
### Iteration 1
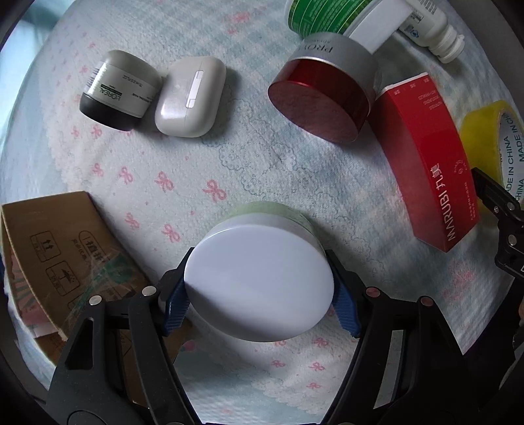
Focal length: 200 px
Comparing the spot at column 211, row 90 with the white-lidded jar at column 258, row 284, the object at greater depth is the spot at column 211, row 90.

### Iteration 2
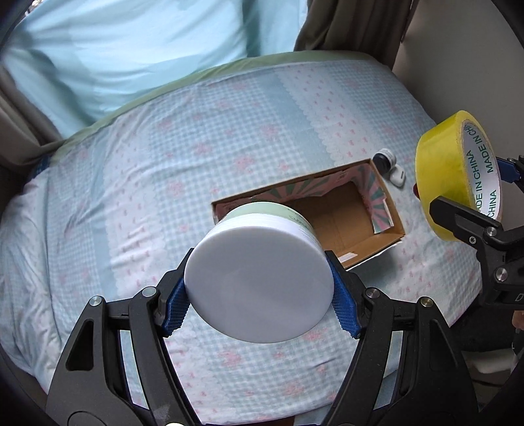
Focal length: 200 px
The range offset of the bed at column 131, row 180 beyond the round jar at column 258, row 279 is 14.6 in.
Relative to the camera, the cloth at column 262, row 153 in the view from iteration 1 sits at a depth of 4.9 in.

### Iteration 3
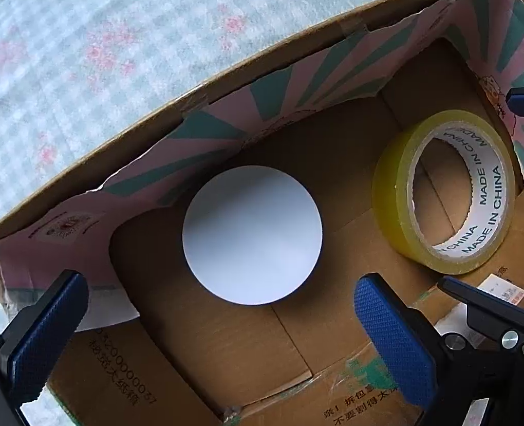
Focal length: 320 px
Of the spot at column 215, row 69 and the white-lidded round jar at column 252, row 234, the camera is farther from the spot at column 215, row 69.

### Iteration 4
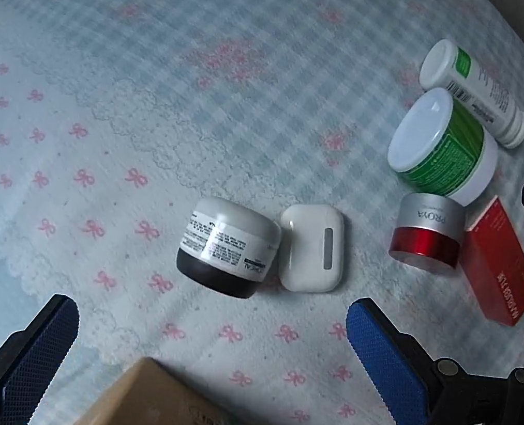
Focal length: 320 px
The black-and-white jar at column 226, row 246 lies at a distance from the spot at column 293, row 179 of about 3.1 in.

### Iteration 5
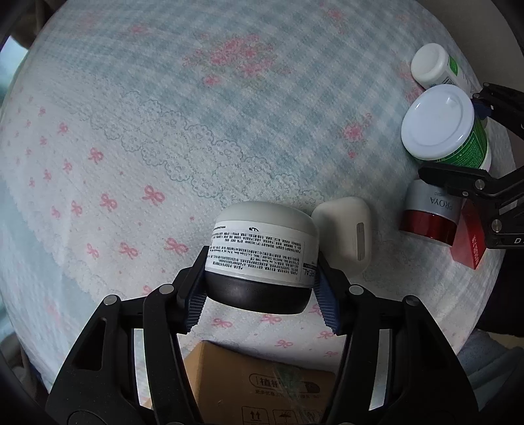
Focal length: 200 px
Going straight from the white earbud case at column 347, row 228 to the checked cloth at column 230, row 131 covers 3.8 in.
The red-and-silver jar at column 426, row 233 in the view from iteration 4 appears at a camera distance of 7.3 in.
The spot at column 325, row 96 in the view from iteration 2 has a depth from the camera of 20.6 in.
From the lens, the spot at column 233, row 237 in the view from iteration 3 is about 5.9 in away.
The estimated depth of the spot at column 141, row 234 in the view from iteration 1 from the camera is 5.5 in.
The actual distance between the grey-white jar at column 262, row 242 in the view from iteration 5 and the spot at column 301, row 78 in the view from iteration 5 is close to 4.3 in.
